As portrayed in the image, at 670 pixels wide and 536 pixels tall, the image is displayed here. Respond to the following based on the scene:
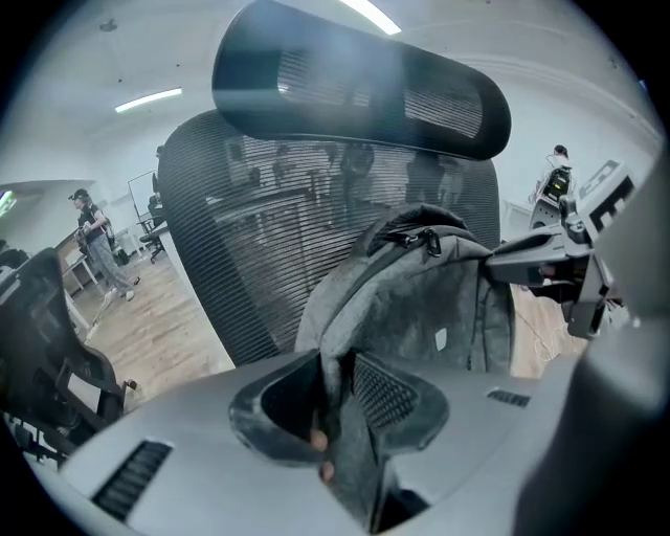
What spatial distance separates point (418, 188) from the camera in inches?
6.89

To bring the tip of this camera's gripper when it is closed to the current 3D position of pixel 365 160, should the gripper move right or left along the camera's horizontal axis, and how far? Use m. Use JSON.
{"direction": "right", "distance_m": 0.025}

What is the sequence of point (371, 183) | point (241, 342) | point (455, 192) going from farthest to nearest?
point (455, 192)
point (371, 183)
point (241, 342)

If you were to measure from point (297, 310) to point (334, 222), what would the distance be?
97 mm

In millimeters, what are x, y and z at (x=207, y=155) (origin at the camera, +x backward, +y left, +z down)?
(-101, 114, -102)

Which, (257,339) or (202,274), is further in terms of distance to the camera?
(257,339)

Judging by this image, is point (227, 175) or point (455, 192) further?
point (455, 192)

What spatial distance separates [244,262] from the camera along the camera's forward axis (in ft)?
0.444

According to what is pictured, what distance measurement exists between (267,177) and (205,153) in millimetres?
65

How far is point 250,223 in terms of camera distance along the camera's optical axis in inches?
5.05

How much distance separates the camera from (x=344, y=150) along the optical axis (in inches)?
5.37

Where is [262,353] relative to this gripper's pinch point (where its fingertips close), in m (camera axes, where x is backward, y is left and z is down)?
(-0.035, 0.084, 0.035)

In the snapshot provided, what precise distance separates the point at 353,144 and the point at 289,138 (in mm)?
64

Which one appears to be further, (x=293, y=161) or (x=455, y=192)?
(x=455, y=192)

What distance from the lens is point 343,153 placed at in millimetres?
137

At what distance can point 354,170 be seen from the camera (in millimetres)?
145

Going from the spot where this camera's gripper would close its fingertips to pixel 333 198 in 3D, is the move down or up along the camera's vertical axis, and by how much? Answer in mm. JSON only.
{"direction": "up", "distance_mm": 123}

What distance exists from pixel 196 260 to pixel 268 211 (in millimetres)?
80

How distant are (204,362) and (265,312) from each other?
3.634 ft

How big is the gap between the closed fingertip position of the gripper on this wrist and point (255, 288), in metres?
0.097

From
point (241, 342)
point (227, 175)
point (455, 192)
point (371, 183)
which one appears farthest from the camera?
point (455, 192)

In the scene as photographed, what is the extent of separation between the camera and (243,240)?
130mm

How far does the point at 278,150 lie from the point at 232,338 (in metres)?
0.182

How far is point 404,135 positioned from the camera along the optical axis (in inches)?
5.40

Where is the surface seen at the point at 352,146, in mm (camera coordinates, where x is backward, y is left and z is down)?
(-136, -18, -125)

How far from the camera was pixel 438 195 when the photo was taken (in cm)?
18.8

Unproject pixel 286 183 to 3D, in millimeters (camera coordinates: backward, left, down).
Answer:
(-130, 44, -77)
